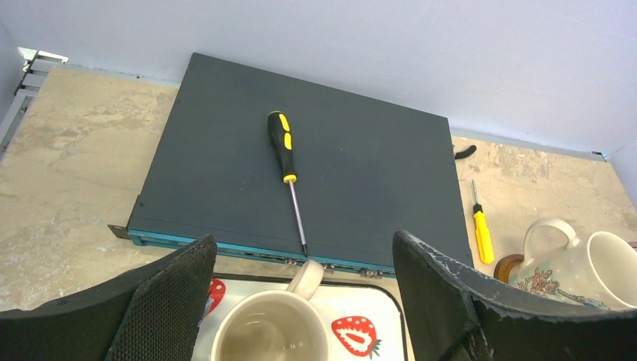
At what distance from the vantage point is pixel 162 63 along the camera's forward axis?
0.500 metres

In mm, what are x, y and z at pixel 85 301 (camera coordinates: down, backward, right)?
(27, -73, -55)

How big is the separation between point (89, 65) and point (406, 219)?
1.759ft

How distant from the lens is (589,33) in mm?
481

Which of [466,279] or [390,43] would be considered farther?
[390,43]

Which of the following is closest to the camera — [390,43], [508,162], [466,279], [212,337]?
[466,279]

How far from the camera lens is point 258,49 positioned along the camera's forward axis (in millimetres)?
486

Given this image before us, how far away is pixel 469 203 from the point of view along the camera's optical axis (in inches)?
21.93

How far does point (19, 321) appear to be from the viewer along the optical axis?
50mm

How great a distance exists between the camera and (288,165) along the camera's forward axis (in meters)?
0.420

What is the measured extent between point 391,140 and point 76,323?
489 millimetres

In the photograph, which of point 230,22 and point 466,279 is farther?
point 230,22

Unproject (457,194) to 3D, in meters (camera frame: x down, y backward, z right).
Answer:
(0.017, -0.503, 0.209)

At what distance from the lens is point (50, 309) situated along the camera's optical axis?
69 mm

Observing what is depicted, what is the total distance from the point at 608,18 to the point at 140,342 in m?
0.658

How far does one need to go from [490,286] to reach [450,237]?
0.408 meters

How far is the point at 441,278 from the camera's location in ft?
0.299

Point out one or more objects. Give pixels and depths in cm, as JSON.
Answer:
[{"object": "cream mug", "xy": [270, 338], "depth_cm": 36.2}, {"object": "dark box", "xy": [360, 173], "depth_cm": 46.8}, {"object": "tray", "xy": [342, 301], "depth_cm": 41.4}]
